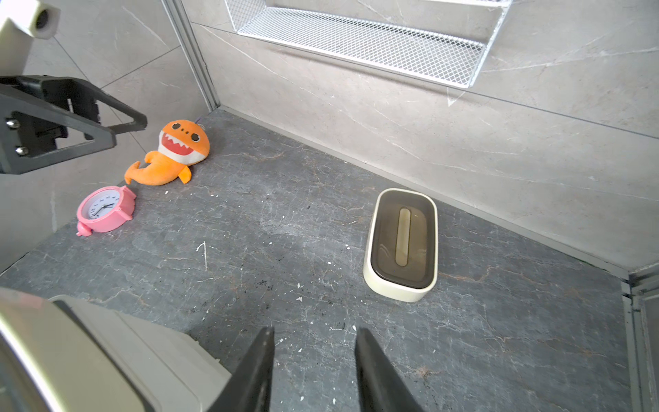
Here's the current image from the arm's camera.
camera range to the brown lid at (400, 244) - 429 millimetres
the brown lid at (400, 244) width (real) - 111 millimetres
distance camera to the orange shark plush at (170, 153) - 592 millimetres
the brown lid at (400, 244) end-to-end length - 181 millimetres
point-to-point distance the brown lid at (400, 244)–the orange shark plush at (170, 153) - 587 millimetres
